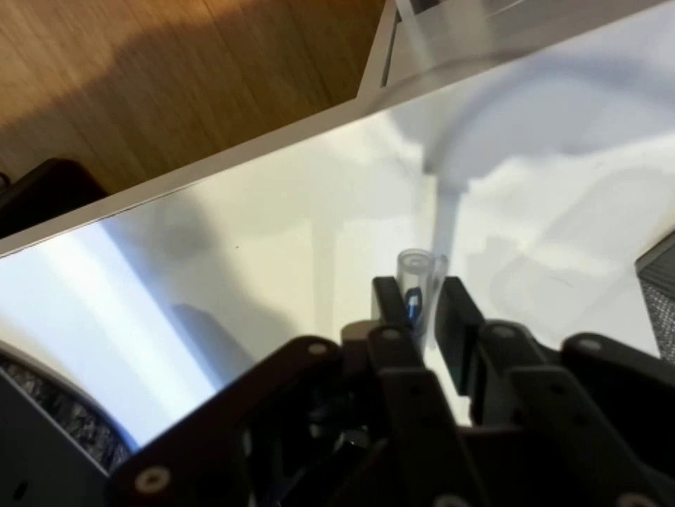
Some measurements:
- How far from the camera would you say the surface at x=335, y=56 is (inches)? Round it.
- 37 inches
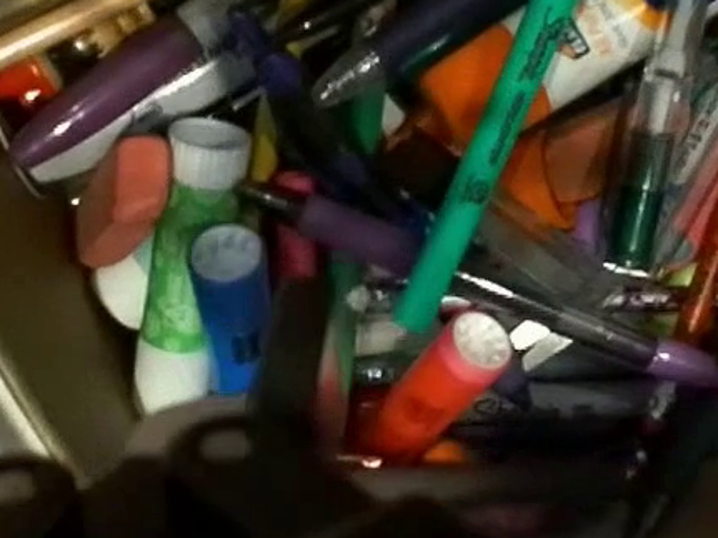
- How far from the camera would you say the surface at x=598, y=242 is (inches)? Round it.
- 12 inches
